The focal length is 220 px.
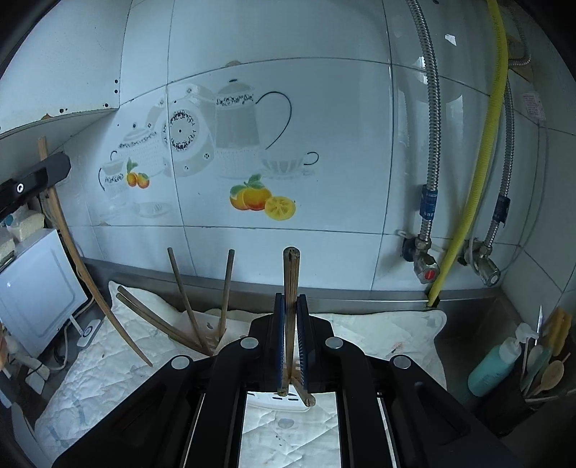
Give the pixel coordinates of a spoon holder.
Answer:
(505, 403)

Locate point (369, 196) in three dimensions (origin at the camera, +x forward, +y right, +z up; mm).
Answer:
(288, 114, 68)

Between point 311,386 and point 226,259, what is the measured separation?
1.096 feet

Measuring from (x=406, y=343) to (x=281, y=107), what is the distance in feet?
1.490

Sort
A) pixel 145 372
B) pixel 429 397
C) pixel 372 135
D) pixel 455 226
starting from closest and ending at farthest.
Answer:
1. pixel 429 397
2. pixel 372 135
3. pixel 455 226
4. pixel 145 372

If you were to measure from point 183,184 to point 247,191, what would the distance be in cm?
11.2

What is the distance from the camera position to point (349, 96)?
9.00 inches

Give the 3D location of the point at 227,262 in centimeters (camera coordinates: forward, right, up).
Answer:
(34.9, -9.6, -2.8)

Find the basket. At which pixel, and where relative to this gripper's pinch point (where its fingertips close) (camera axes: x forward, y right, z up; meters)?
[284, 400], offset (0.123, -0.004, -0.178)

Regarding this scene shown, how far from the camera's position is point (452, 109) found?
0.200 metres

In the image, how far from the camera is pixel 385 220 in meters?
0.301

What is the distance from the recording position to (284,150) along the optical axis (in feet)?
0.911

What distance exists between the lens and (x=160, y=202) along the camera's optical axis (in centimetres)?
34.4

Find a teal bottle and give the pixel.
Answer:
(497, 367)

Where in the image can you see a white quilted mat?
(108, 374)

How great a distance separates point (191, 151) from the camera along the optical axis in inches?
11.58

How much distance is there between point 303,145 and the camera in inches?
10.66

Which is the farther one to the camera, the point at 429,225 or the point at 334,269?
the point at 334,269

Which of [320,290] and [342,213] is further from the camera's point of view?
[320,290]

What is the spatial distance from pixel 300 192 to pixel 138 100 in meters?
0.329

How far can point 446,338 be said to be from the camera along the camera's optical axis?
0.356m
